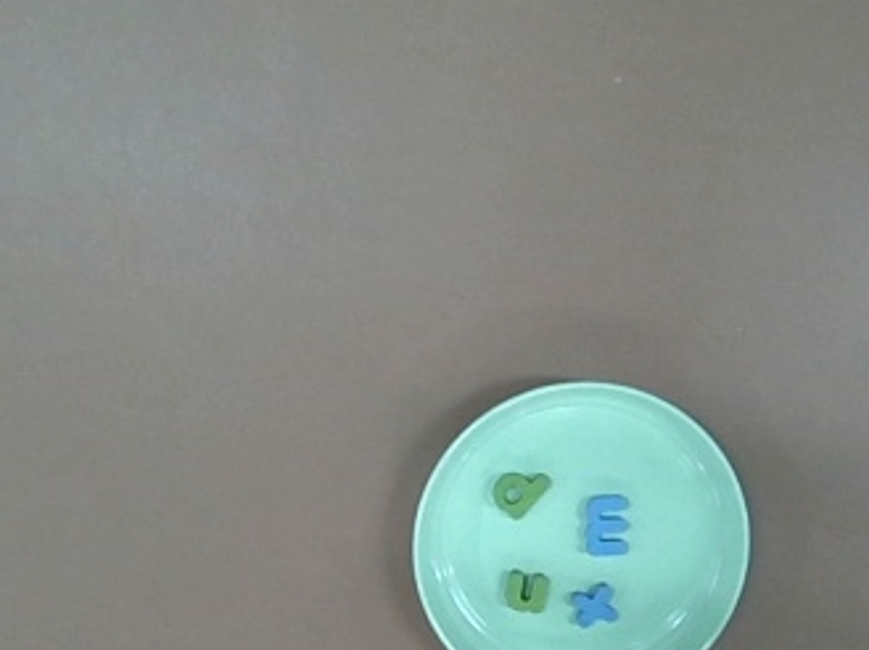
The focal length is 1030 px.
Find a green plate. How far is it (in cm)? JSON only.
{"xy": [579, 535], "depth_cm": 63.1}
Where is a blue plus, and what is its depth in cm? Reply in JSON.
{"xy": [592, 603], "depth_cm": 63.2}
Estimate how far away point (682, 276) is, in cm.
60.8
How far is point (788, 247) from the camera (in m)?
0.607
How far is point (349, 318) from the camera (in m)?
0.605
